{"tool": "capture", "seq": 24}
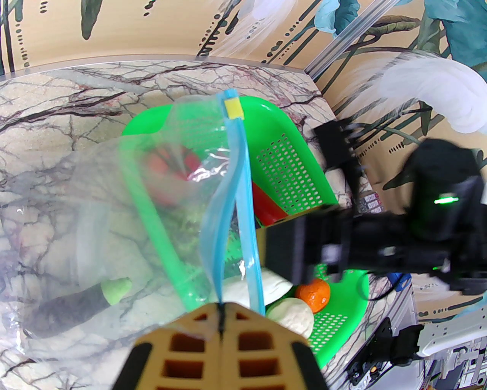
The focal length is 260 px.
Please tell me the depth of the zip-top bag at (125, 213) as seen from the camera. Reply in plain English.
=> Approximately 31 centimeters.
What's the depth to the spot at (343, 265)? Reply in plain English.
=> Estimated at 18 centimeters.
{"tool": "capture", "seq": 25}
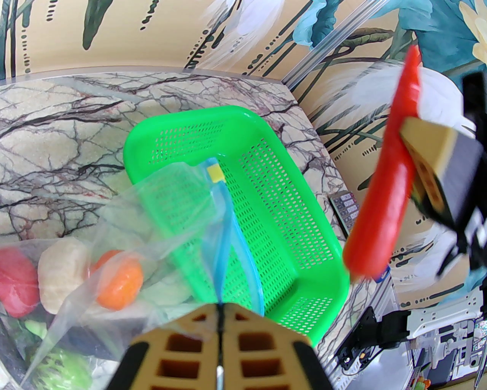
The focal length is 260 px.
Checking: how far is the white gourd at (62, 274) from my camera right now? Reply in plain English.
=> Roughly 20 centimeters.
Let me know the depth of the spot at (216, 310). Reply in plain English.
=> 8 centimeters.
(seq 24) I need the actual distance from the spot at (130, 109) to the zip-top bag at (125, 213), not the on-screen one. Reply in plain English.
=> It's about 17 centimeters.
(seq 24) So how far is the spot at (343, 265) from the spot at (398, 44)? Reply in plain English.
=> About 67 centimeters apart.
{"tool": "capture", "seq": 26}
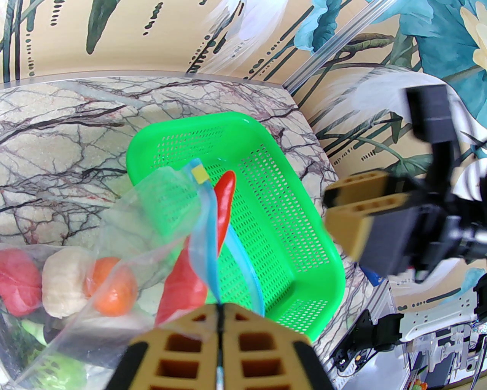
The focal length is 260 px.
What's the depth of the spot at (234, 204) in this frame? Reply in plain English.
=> Its depth is about 45 centimeters.
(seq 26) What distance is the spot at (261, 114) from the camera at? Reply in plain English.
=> It's about 64 centimeters away.
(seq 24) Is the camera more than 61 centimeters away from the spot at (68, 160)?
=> No
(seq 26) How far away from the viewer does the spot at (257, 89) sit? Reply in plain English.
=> Somewhere near 69 centimeters.
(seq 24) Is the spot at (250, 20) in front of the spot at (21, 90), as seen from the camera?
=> No
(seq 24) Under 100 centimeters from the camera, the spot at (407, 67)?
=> Yes
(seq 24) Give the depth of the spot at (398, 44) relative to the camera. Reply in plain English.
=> The camera is 48 centimeters from the spot at (398, 44).
